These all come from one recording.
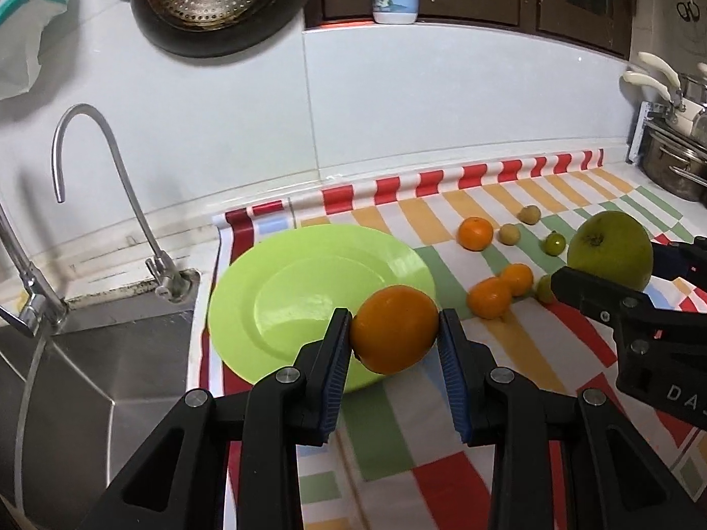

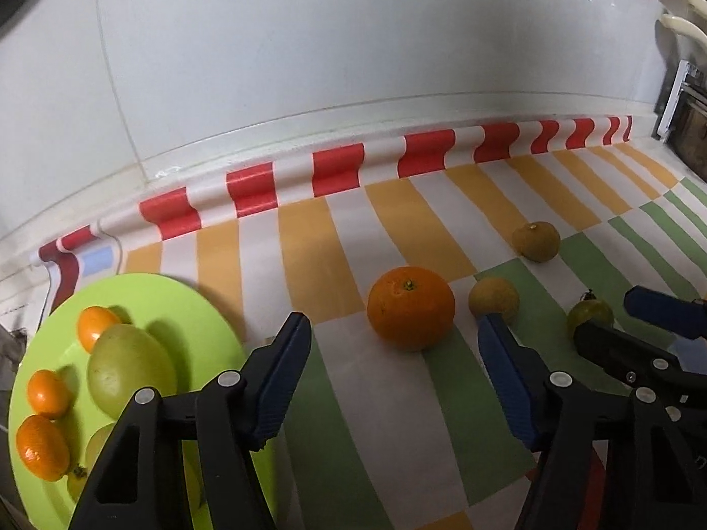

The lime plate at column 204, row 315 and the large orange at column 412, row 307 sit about 10.8 cm from each other.
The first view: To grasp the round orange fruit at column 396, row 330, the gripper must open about 3.4 cm.
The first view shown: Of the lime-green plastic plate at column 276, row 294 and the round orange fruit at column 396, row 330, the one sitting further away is the lime-green plastic plate.
